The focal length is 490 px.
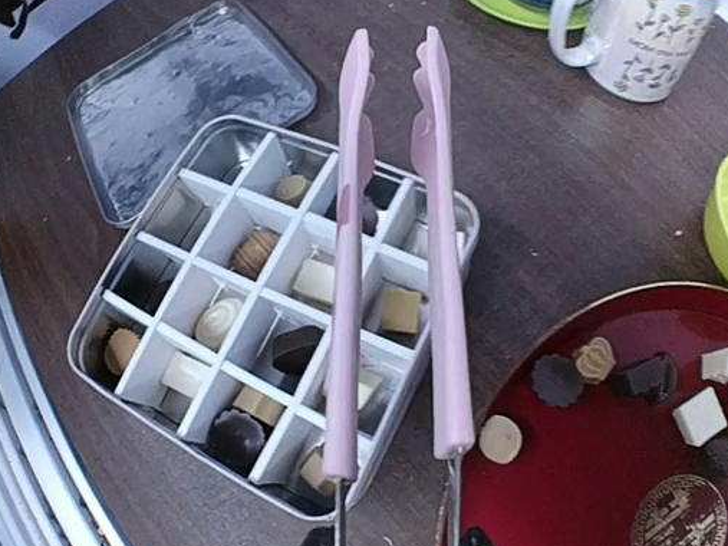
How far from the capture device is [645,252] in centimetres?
28.9

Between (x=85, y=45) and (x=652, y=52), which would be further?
(x=85, y=45)

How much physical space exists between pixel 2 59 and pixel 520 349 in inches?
24.37

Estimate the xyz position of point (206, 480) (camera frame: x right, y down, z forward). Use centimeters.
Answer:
(-9.5, 12.2, 26.2)

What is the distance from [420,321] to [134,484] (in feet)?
0.674

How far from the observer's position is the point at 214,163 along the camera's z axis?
306 mm

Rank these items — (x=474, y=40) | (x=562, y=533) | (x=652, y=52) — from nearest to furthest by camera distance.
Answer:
(x=562, y=533) → (x=652, y=52) → (x=474, y=40)

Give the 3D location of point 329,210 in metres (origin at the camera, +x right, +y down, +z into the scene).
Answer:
(-0.021, -0.038, 0.292)

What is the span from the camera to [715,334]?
10.15 inches

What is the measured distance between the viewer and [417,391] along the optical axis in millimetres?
271

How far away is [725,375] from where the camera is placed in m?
0.230

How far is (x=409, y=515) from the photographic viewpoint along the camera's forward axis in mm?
246

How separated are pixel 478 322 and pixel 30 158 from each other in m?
0.417

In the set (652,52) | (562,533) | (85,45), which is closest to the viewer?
(562,533)

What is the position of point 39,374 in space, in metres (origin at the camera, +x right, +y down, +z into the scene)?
(-0.238, 0.071, 0.297)

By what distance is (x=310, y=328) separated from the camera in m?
0.258

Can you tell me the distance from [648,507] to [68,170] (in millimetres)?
497

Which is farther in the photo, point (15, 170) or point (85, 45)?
point (85, 45)

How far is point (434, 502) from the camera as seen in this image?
24.7 centimetres

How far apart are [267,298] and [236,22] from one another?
30.2 cm

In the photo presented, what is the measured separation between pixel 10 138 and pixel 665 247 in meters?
0.587

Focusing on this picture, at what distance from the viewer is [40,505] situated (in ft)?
0.855

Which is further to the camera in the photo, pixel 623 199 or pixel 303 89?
pixel 303 89
